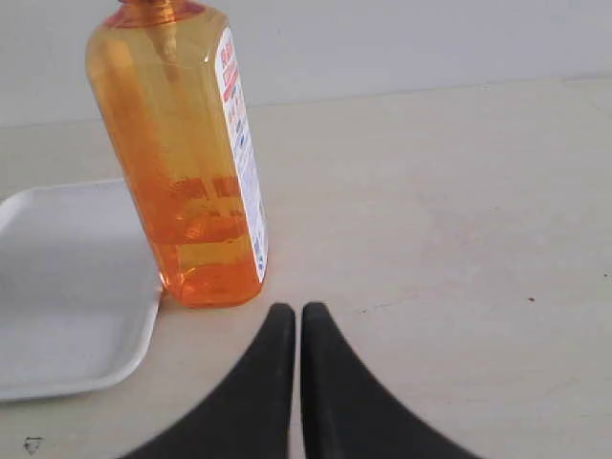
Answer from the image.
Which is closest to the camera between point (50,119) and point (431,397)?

point (431,397)

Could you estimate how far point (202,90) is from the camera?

approximately 26.1 cm

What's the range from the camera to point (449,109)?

approximately 61.1 cm

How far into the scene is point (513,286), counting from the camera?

approximately 35.5 cm

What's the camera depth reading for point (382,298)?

approximately 35.5 cm

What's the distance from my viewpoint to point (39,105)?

approximately 65.5 cm

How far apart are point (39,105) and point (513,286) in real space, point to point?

approximately 63.3 cm

